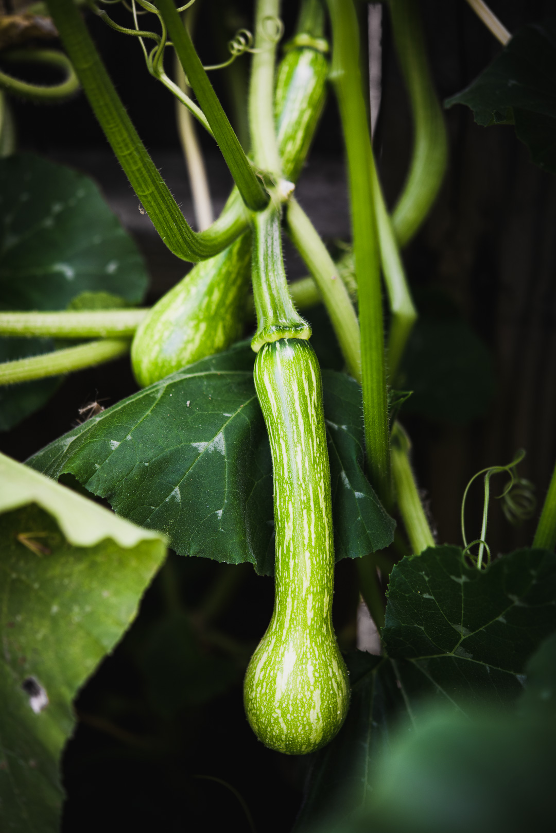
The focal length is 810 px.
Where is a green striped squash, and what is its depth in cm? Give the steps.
Location: (303, 566)
Edges: (293, 339), (300, 752)
Size in the image = √((300 - 293)² + (752 - 339)²) = 413 px
Actual size ≈ 16.9 cm
Depth = focal length × actual size / size in the image = 810 × 16.9 / 413 = 33.1 cm
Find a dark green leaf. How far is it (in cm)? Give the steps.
Location: (213, 462)
Edges: (38, 452), (371, 490)
Size in the image = √((371 - 38)² + (490 - 452)²) = 335 px
Actual size ≈ 14.9 cm
Depth = focal length × actual size / size in the image = 810 × 14.9 / 335 = 36.0 cm
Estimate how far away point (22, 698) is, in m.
0.307
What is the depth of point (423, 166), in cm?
50.3
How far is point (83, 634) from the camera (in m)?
0.304
